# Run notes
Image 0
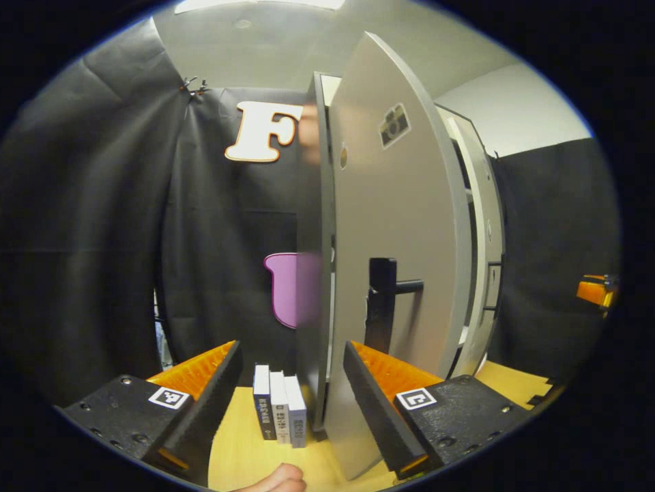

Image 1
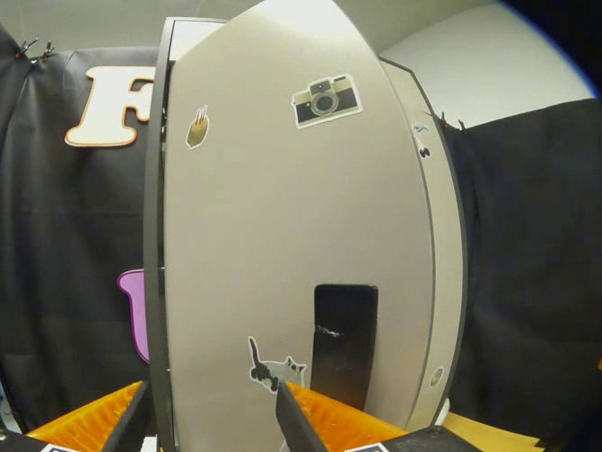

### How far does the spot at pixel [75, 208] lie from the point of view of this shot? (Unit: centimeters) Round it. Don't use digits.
fifty centimetres

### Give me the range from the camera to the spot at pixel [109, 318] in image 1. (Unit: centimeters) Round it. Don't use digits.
fifty centimetres

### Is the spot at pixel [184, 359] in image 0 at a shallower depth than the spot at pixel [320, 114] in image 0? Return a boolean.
false

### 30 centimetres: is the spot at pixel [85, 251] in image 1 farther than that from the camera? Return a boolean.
true

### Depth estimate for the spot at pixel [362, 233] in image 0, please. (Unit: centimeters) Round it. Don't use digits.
twenty-five centimetres

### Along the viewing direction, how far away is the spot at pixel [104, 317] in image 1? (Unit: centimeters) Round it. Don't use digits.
fifty centimetres

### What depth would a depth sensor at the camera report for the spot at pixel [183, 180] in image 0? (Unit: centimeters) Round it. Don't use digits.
fifty-four centimetres

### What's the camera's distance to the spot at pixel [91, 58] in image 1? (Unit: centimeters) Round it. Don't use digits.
fifty-four centimetres

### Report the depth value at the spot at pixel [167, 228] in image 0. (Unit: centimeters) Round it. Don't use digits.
fifty-one centimetres

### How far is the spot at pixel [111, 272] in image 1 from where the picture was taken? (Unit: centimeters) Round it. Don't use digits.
fifty-two centimetres

